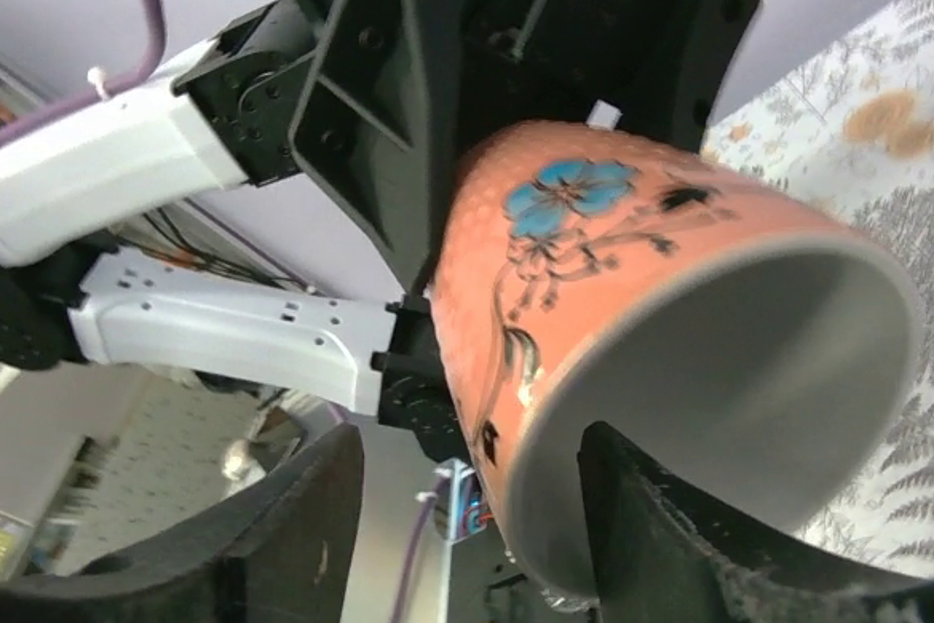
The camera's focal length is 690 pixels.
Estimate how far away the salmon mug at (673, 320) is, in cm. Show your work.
Actual size: about 7.3 cm
Edge pixels: (454, 394), (884, 251)
Apparent size = sqrt((884 - 454)^2 + (394 - 251)^2) = 453 px
Distance = focal length * actual size / apparent size = 690 * 7.3 / 453 = 11.1 cm
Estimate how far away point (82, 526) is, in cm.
209.6
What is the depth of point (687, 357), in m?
0.152
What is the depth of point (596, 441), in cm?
13.3
